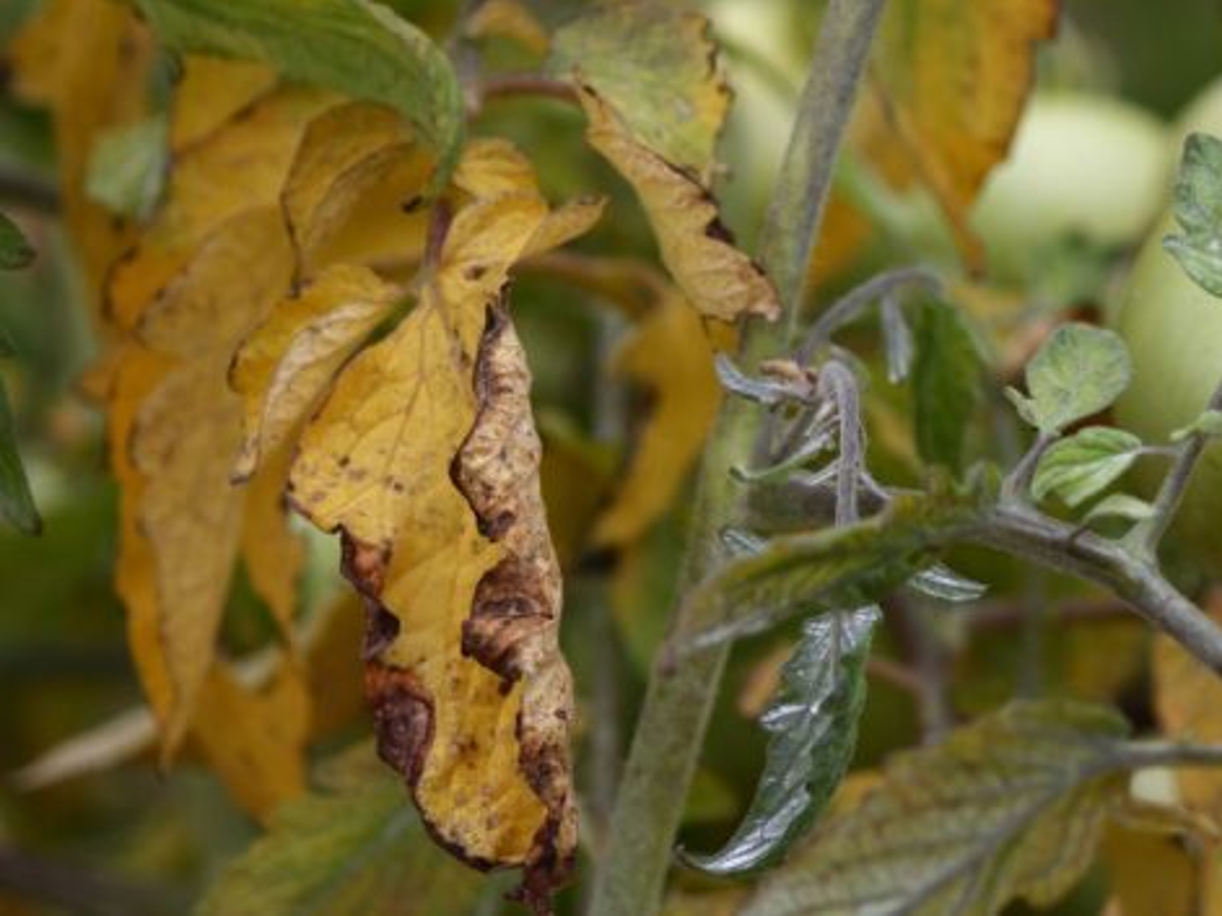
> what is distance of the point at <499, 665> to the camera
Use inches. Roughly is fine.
21 in
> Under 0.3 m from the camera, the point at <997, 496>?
No
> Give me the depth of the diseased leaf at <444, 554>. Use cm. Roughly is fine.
55 cm
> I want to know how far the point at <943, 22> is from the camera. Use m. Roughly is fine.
0.69 m
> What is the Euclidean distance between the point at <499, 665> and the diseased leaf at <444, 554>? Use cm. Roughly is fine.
2 cm
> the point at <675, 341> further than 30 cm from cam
Yes
